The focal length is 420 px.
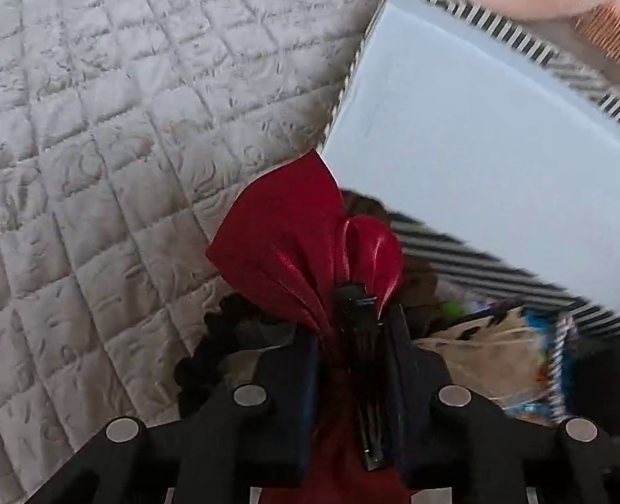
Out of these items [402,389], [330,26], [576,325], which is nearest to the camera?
[402,389]

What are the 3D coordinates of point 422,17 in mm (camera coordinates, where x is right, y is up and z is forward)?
(89, 189, 291)

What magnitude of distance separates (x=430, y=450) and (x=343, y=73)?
23.1 cm

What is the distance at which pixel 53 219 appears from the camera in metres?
0.165

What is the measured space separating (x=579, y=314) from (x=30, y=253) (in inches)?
10.59

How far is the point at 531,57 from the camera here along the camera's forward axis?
0.288 metres

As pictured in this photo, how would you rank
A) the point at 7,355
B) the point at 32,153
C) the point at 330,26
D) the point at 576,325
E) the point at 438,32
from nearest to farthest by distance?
the point at 7,355, the point at 32,153, the point at 576,325, the point at 330,26, the point at 438,32

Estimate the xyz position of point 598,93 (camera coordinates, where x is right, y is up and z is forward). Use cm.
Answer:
(25.5, 13.8, 28.8)

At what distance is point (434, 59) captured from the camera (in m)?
0.274

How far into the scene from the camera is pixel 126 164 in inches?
7.29

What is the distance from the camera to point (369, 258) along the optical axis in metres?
0.119

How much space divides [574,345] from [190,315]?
196mm

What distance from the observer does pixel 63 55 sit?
20.1 centimetres

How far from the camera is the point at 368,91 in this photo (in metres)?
0.240

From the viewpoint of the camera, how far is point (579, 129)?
297 mm

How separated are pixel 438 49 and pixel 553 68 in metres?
0.110

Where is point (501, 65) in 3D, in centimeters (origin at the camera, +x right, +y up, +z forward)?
(15.9, 15.5, 29.9)

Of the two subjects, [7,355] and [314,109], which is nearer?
[7,355]

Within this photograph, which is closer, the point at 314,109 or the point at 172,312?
the point at 172,312

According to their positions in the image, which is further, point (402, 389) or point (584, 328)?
point (584, 328)

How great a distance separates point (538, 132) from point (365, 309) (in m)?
0.255

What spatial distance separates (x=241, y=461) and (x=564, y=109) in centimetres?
37.1

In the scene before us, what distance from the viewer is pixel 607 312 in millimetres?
175
